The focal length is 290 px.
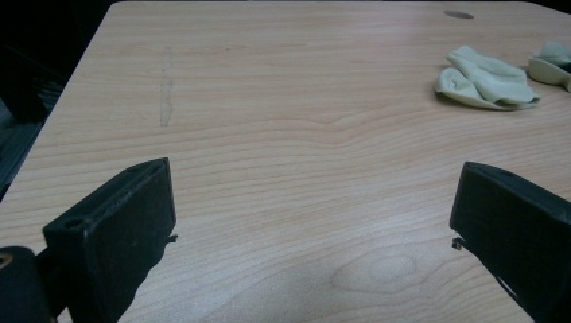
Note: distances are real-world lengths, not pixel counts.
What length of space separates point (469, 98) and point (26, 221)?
0.325 meters

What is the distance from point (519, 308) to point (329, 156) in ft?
0.404

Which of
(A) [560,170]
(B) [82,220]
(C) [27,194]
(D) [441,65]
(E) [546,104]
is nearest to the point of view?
(B) [82,220]

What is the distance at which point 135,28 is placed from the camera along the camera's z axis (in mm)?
361

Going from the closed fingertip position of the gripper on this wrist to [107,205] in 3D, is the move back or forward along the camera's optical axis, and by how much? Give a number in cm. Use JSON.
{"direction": "back", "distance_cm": 5.2}

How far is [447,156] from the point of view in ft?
0.677

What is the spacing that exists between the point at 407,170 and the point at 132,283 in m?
0.173

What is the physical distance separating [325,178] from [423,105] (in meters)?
0.138

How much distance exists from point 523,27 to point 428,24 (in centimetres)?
16.5

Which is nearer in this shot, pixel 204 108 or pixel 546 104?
pixel 204 108

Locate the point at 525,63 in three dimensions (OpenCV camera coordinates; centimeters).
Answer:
(29.1, -11.9, 35.1)

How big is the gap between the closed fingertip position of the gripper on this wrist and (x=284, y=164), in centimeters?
7.9

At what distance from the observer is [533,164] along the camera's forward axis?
0.206 metres

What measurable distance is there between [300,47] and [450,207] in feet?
0.827

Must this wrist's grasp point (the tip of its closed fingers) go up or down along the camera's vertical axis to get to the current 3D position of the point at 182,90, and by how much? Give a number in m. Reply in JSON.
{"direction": "up", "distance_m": 0.070}

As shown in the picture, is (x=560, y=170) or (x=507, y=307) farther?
(x=560, y=170)

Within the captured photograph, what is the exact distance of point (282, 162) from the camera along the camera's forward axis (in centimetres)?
19.3

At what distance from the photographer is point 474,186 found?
0.269ft

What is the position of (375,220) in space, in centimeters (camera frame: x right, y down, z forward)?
(4.9, 3.2, 16.2)

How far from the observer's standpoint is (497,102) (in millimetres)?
262

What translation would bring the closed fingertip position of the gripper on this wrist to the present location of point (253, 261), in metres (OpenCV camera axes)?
(-0.025, 0.040, 0.026)

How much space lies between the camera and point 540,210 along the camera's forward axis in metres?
0.064

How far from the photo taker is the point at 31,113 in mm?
1114

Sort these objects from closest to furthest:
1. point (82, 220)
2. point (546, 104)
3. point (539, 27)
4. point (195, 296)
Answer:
point (82, 220) → point (195, 296) → point (546, 104) → point (539, 27)

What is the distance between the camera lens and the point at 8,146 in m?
1.014

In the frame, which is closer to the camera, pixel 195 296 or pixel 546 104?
pixel 195 296

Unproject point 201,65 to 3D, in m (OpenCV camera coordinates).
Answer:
(-0.085, -0.098, 0.295)
